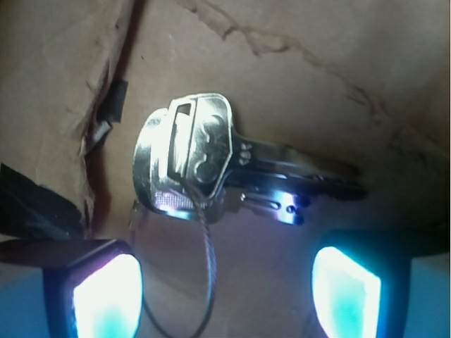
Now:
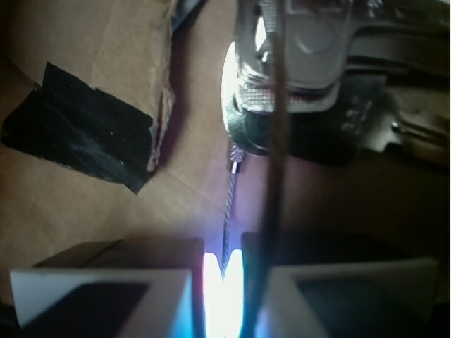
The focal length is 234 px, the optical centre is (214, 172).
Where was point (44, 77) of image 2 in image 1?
[0, 173]
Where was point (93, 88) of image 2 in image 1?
[38, 185]
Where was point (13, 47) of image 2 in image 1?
out of view
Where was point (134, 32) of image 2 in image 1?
[62, 153]
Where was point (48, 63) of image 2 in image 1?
[2, 164]
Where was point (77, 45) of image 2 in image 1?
[22, 154]
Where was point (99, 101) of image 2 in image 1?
[43, 193]
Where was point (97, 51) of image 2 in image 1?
[37, 160]
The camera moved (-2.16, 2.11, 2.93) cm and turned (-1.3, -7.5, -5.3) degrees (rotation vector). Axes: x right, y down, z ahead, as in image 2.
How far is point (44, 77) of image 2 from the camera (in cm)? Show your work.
Match in image 1: (0, 173)
Lens distortion: too large to triangulate
Estimated depth ~ 7.1 cm
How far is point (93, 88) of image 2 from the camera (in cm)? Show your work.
Match in image 1: (38, 185)
Lens distortion: too large to triangulate
Estimated depth ~ 6.5 cm
